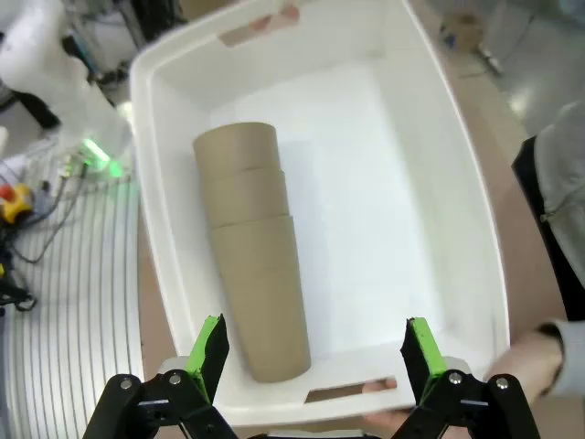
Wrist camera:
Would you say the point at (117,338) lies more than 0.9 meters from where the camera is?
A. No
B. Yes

A

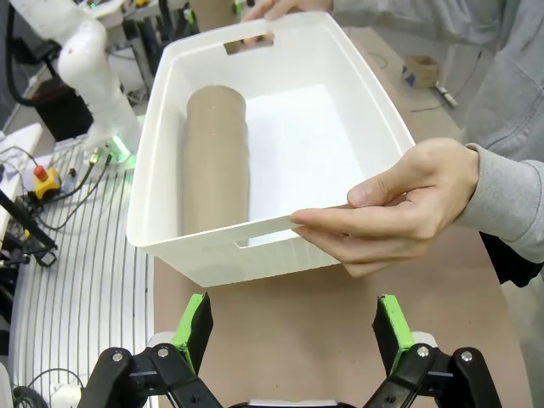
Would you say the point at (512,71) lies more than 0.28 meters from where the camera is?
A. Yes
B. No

A

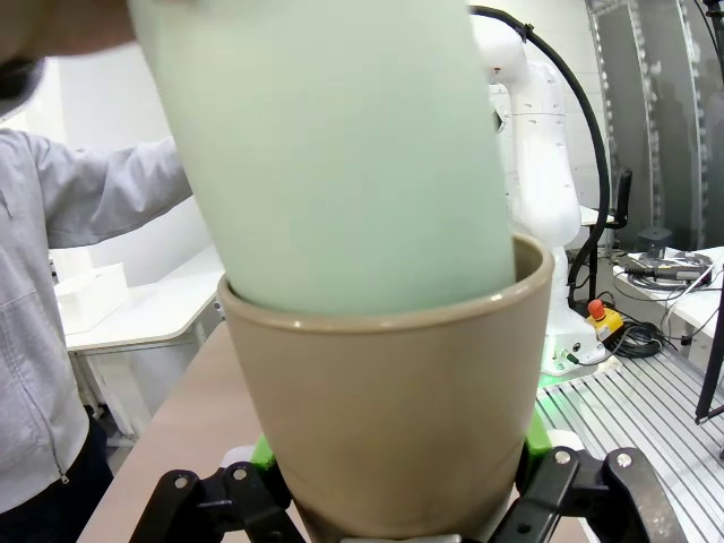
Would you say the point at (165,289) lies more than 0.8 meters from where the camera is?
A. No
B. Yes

B

